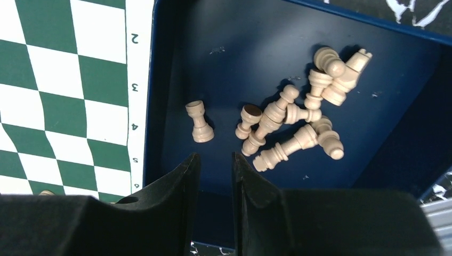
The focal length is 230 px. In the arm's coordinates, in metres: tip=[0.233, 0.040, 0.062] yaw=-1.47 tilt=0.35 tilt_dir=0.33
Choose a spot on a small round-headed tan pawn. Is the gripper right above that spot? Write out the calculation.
Small round-headed tan pawn: pixel (251, 113)
Where the gripper would land: (221, 121)
Gap right in the image ≈ 0.023 m
Gap up in the image ≈ 0.014 m
Image right, in the arm's axes = (cos(yaw), sin(yaw)) = (cos(-1.47), sin(-1.47)) = (0.101, -0.995)
Image up, in the arm's axes = (-sin(yaw), cos(yaw)) = (0.995, 0.101)
Move = gap right · image right + gap up · image up = 0.023 · (0.101, -0.995) + 0.014 · (0.995, 0.101) = (0.016, -0.021) m
Target = tip + move = (0.233, 0.040) + (0.016, -0.021) = (0.249, 0.019) m
Length of the move = √(0.016² + (-0.021)²) = 0.026 m
Lined up (within 0.02 m)? 0.026 ≥ 0.02, so no
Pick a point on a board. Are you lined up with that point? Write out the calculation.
Board: pixel (75, 42)
Where the gripper would land: (221, 121)
Gap right in the image ≈ -0.104 m
Gap up in the image ≈ 0.062 m
Image right, in the arm's axes = (cos(yaw), sin(yaw)) = (cos(-1.47), sin(-1.47)) = (0.101, -0.995)
Image up, in the arm's axes = (-sin(yaw), cos(yaw)) = (0.995, 0.101)
Move = gap right · image right + gap up · image up = -0.104 · (0.101, -0.995) + 0.062 · (0.995, 0.101) = (0.051, 0.110) m
Target = tip + move = (0.233, 0.040) + (0.051, 0.110) = (0.284, 0.150) m
Length of the move = √(0.051² + 0.110²) = 0.121 m
Lined up (within 0.02 m)? 0.121 ≥ 0.02, so no
